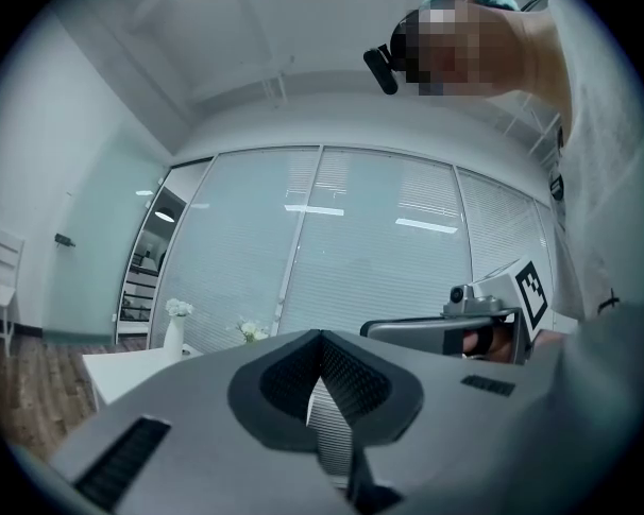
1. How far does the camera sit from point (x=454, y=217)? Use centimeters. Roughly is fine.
The depth is 86 cm.
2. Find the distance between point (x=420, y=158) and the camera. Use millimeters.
I'd estimate 1011 mm.
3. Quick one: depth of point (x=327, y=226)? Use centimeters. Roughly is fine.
Looks like 93 cm.
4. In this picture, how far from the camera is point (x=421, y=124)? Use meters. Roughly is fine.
The camera is 1.11 m from point (x=421, y=124).
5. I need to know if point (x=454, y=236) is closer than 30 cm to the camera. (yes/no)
no
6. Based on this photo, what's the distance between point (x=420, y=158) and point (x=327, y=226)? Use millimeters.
That's roughly 937 mm.
